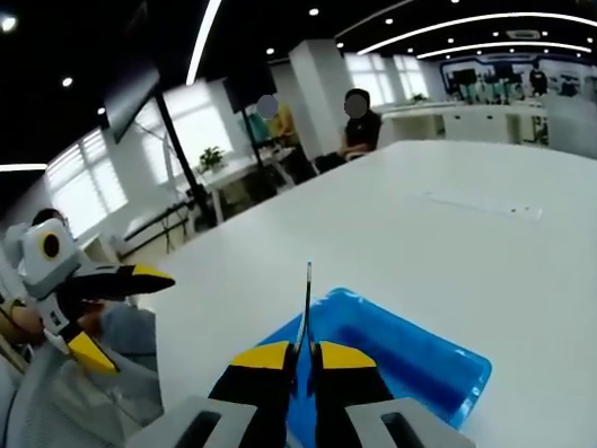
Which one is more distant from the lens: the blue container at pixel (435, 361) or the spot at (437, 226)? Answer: the spot at (437, 226)
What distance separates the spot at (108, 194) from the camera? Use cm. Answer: 310.0 cm
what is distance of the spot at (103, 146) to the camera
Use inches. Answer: 113.7 in
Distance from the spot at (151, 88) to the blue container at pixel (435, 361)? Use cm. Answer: 84.2 cm
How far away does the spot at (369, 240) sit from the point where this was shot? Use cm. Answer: 38.7 cm
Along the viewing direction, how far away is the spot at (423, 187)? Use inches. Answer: 19.8 in
